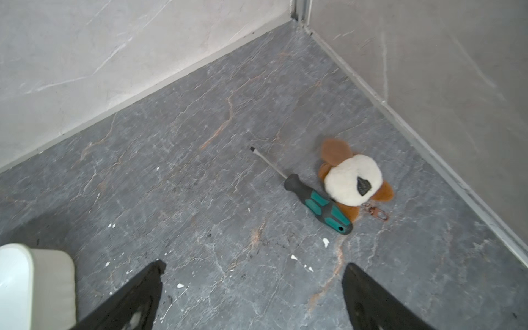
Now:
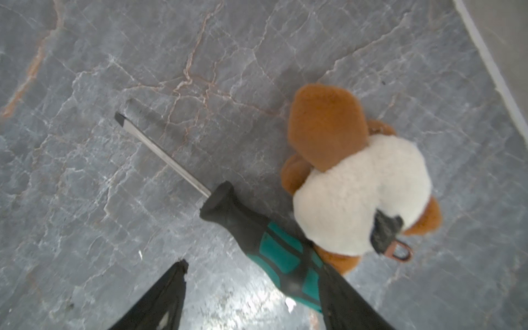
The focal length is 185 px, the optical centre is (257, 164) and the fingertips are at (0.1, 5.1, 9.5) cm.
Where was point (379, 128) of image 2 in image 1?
[358, 153]
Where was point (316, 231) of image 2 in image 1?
[335, 188]
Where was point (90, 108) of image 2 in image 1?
[236, 146]
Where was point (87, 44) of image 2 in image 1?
[239, 125]
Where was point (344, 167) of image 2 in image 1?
[343, 163]
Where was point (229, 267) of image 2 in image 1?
[293, 219]
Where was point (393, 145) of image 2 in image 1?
[362, 156]
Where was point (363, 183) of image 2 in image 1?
[351, 167]
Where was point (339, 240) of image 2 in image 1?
[345, 190]
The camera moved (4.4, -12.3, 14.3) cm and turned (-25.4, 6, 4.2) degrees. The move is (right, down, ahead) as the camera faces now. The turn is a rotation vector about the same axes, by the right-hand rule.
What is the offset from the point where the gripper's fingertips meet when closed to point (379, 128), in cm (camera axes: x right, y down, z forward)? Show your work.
In image 1: (358, 153)
Lens distortion: small
With the camera's turn undone = (358, 153) rotated by (25.4, -6, -4.2) degrees = (342, 58)
Shift in y = 58 - 128 = -70 px
Pixels from centre = 58 - 164 = -106 px
Depth = (focal length · move down - pixels from centre · move ahead) / shift = (185 · (-12.3) - (-106) · 14.3) / (-70) = (-2275.5 - (-1515.8)) / (-70) = -759.7 / (-70) = 10.9 cm
Right of the camera = (x - centre x) · depth / focal length = (379 - 257) · 10.9 / 185 = 7.2 cm
Down from the camera = (y - centre y) · depth / focal length = (128 - 164) · 10.9 / 185 = -2.1 cm
Offset = (right, down, depth) - fingertips = (7.2, -2.1, 10.9) - (0.1, 5.1, 9.5) = (7.1, -7.2, 1.4) cm
If I closed now, would that point be between the fingertips? no
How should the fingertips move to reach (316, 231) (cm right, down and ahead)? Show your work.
In image 1: (335, 188)
Lens distortion: small
With the camera's turn undone = (335, 188) rotated by (25.4, -6, -4.2) degrees = (314, 99)
Shift in y = 99 - 231 = -132 px
Pixels from centre = 99 - 164 = -65 px
Depth = (focal length · move down - pixels from centre · move ahead) / shift = (185 · (-12.3) - (-65) · 14.3) / (-132) = (-2275.5 - (-929.5)) / (-132) = -1346 / (-132) = 10.2 cm
Right of the camera ≈ 3.3 cm
Down from the camera ≈ 3.4 cm
Offset = (right, down, depth) - fingertips = (3.3, 3.4, 10.2) - (0.1, 5.1, 9.5) = (3.2, -1.7, 0.7) cm
If I closed now, would that point be between the fingertips? maybe
